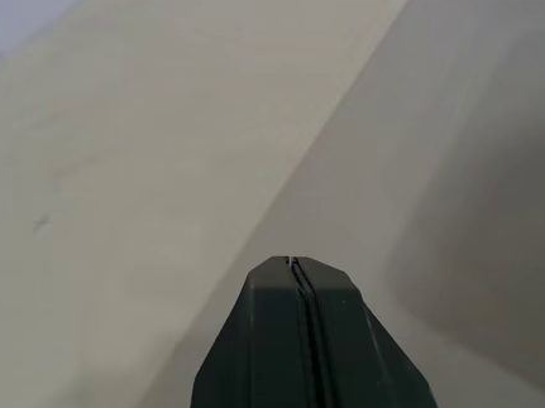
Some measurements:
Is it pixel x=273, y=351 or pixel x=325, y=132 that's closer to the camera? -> That's pixel x=273, y=351.
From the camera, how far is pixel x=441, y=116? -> Somewhere near 28 cm.
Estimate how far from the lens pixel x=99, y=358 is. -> I'd say 22 cm.
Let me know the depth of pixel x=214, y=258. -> Approximately 24 cm.
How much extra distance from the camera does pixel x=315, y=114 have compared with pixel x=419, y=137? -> 4 cm behind.
